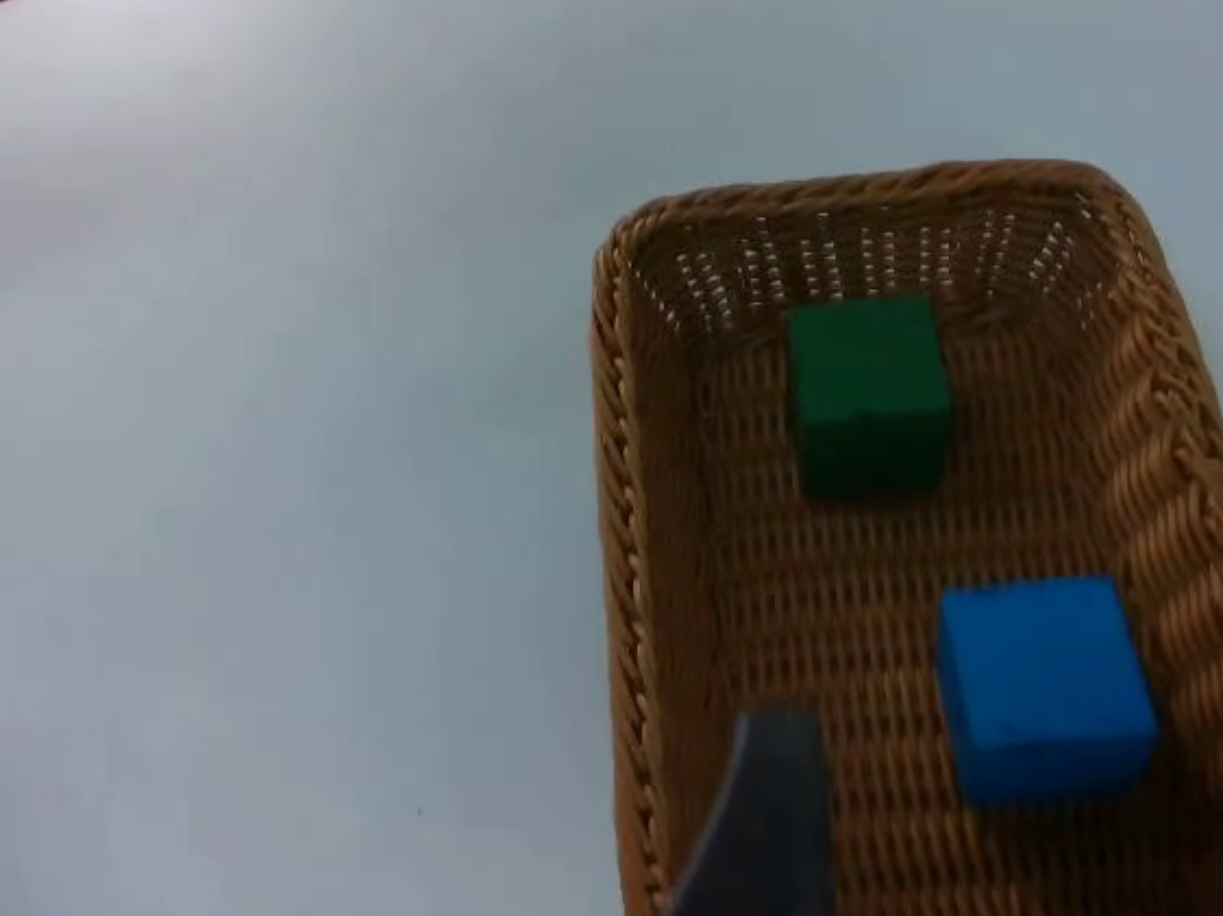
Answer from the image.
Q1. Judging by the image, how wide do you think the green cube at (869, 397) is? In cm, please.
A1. 5.1

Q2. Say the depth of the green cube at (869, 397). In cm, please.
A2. 42.9

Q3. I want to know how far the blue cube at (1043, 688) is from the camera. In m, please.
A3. 0.370

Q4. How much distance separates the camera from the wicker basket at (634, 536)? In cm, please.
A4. 40.5

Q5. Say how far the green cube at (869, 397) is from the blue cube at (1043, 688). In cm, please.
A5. 11.0

